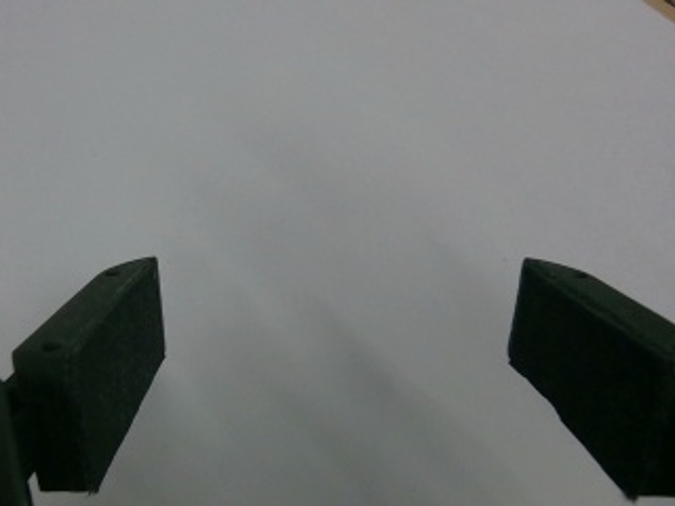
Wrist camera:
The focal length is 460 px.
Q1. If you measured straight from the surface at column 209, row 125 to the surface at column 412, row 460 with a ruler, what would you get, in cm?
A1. Roughly 12.2 cm in a straight line.

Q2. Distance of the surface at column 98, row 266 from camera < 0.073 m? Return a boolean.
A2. False

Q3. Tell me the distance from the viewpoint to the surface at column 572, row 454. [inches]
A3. About 5.5 in.

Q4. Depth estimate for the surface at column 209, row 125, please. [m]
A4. Around 0.155 m.

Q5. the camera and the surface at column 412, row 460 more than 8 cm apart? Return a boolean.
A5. True

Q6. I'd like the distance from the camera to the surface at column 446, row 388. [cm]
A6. 13.7 cm.

